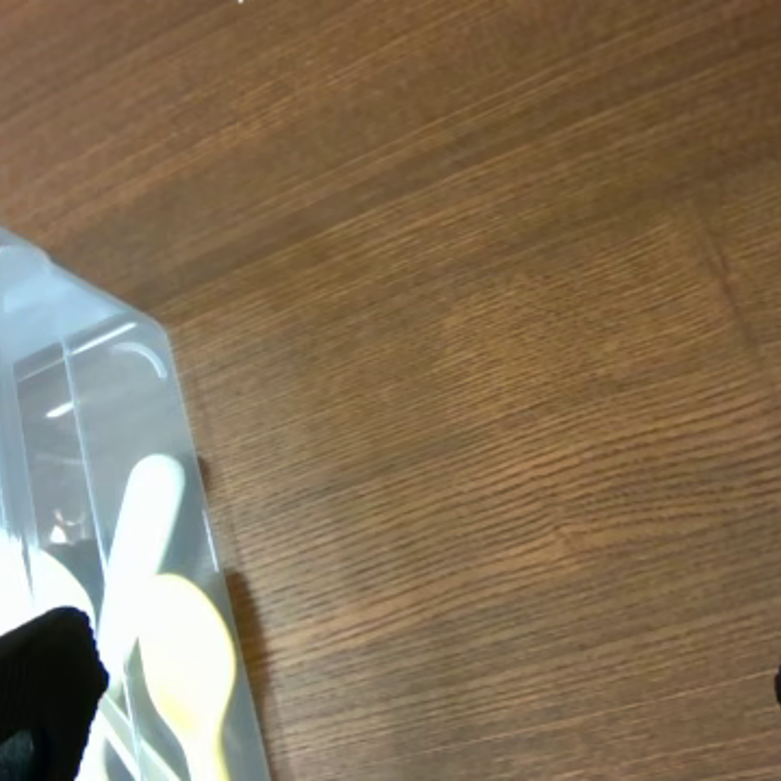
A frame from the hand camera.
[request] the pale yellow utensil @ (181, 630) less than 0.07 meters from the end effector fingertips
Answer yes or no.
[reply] No.
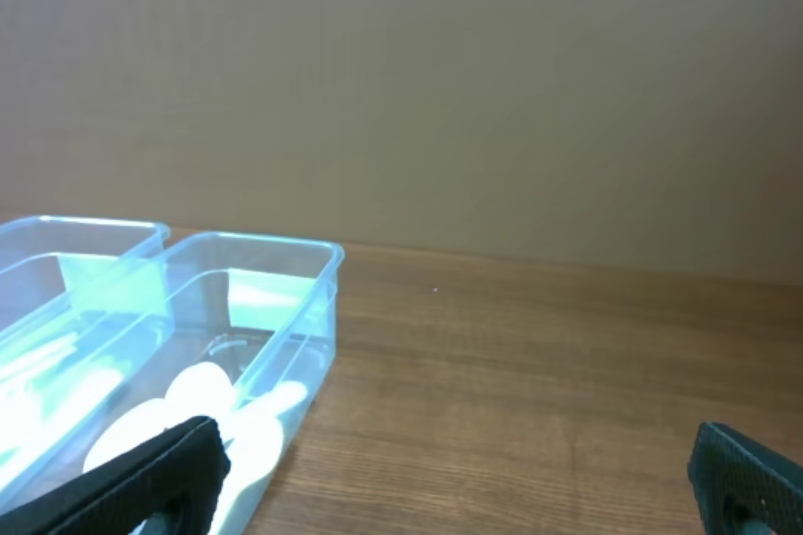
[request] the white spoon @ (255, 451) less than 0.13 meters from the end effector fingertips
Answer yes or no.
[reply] No.
